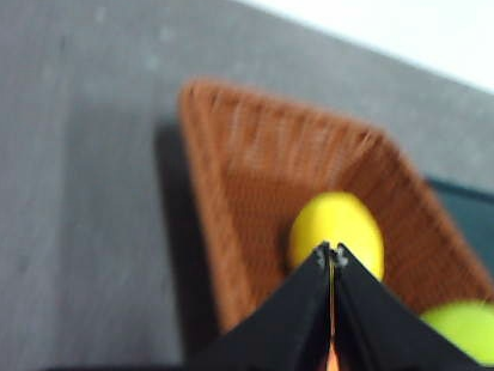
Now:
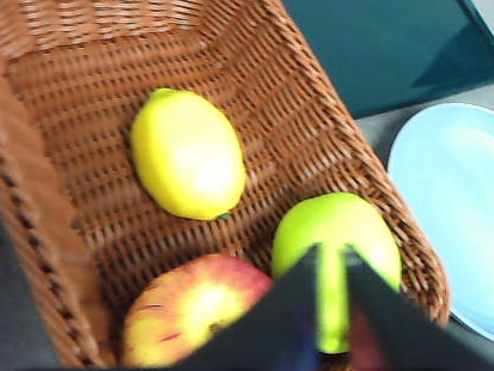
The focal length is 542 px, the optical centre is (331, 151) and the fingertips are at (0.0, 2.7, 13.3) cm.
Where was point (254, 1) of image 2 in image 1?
[394, 171]
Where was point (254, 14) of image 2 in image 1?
[392, 181]
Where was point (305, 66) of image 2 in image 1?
[432, 217]
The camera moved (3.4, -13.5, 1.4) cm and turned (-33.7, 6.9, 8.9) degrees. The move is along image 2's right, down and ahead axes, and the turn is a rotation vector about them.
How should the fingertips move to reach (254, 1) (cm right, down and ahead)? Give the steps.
In image 1: (394, 171)
Lens distortion: small
Without the rotation = (394, 171) rotated by (33.7, -6.9, -8.9) degrees = (306, -187)
Shift in y = -187 − 1 = -188 px
Pixels from centre = -187 − 151 = -338 px
Depth = (focal length × move down − pixels from centre × move ahead) ÷ shift = (542 × (-13.5) − (-338) × 1.4) ÷ (-188) = (-7317 − (-473.2)) ÷ (-188) = -6843.8 ÷ (-188) = 36.4 cm
Right of the camera = (x − centre x) × depth ÷ focal length = (254 − 331) × 36.4 ÷ 542 = -5.2 cm
Down from the camera = (y − centre y) × depth ÷ focal length = (1 − 151) × 36.4 ÷ 542 = -10.1 cm
Offset = (right, down, depth) − fingertips = (-5.2, -10.1, 36.4) − (0.0, 2.7, 13.3) = (-5.2, -12.8, 23.1) cm
Between the fingers? no
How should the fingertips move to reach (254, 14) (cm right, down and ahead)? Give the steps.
In image 1: (392, 181)
Lens distortion: small
Without the rotation = (392, 181) rotated by (33.7, -6.9, -8.9) degrees = (306, -173)
Shift in y = -173 − 14 = -187 px
Pixels from centre = -173 − 151 = -324 px
Depth = (focal length × move down − pixels from centre × move ahead) ÷ shift = (542 × (-13.5) − (-324) × 1.4) ÷ (-187) = (-7317 − (-453.6)) ÷ (-187) = -6863.4 ÷ (-187) = 36.7 cm
Right of the camera = (x − centre x) × depth ÷ focal length = (254 − 331) × 36.7 ÷ 542 = -5.2 cm
Down from the camera = (y − centre y) × depth ÷ focal length = (14 − 151) × 36.7 ÷ 542 = -9.3 cm
Offset = (right, down, depth) − fingertips = (-5.2, -9.3, 36.7) − (0.0, 2.7, 13.3) = (-5.2, -12.0, 23.4) cm
Between the fingers? no
